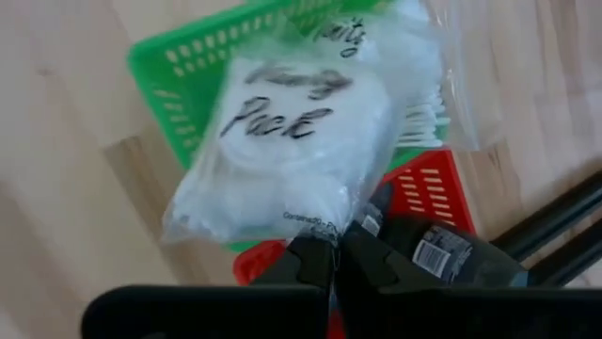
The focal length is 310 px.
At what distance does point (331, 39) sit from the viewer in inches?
6.24

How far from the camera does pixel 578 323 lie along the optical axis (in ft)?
0.117

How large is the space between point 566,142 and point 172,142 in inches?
14.66

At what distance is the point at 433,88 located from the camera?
17.0 centimetres

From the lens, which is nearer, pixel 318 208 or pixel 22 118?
pixel 318 208

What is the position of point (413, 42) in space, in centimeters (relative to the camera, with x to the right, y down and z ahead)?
(6.1, -7.0, 16.5)

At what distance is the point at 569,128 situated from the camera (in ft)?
1.012

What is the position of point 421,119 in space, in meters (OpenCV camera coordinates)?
(0.070, -0.030, 0.176)

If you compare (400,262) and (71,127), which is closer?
(400,262)

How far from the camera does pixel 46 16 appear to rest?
172mm

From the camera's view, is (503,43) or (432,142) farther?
(503,43)

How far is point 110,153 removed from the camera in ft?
0.622

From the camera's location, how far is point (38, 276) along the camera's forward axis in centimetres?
18.5

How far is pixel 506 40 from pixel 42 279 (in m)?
0.400

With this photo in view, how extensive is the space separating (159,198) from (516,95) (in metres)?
0.320

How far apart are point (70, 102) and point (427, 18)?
21.1 cm

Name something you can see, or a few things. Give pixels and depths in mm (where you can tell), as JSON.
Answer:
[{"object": "green tray", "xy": [183, 70]}, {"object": "red tray", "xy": [428, 192], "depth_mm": 226}, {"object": "barcode label", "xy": [435, 253], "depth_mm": 184}]

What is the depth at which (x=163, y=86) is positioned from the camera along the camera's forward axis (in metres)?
0.153
